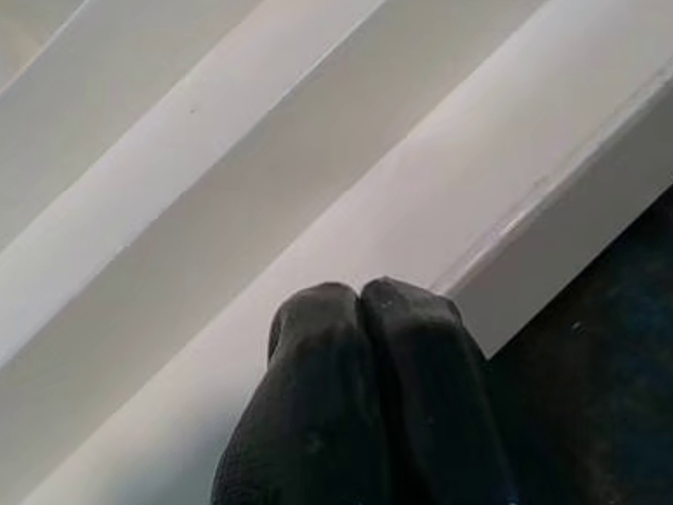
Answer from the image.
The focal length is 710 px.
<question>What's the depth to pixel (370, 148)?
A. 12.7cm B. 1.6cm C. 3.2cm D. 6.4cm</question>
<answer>A.</answer>
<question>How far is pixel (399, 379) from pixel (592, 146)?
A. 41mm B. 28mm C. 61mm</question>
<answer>C.</answer>
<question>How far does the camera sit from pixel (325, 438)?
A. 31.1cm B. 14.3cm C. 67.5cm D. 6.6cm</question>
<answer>D.</answer>
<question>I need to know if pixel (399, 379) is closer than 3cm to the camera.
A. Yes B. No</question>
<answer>B.</answer>
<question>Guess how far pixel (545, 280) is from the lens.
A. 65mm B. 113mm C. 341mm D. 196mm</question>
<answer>B.</answer>
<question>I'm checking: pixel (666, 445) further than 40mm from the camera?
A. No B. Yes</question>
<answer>B.</answer>
